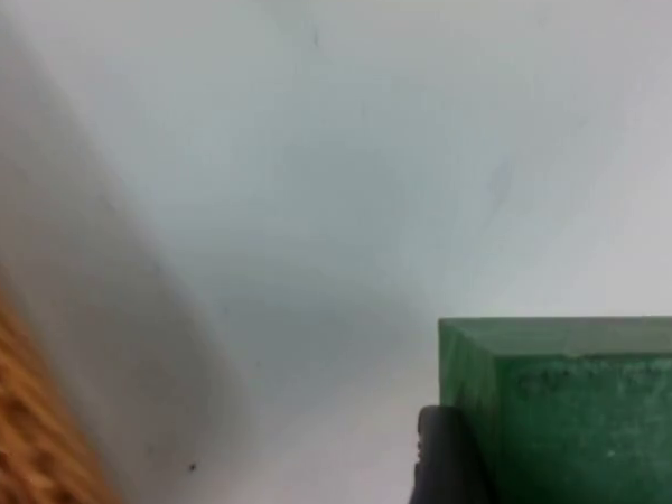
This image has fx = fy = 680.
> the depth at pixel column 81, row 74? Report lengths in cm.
24.1 cm
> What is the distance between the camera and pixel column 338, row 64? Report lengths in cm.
24.2 cm
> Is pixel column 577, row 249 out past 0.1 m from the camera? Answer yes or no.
yes
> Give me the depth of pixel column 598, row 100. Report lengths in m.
0.241 m
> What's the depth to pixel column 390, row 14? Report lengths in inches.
9.6 in
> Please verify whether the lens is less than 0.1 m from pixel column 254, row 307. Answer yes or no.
no
